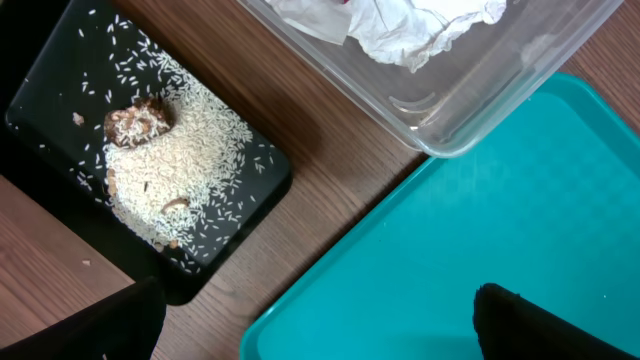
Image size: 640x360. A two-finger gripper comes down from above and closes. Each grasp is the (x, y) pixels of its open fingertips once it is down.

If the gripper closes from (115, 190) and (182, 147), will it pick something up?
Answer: No

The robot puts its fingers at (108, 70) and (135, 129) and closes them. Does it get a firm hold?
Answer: No

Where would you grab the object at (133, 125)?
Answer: [[130, 95], [155, 153]]

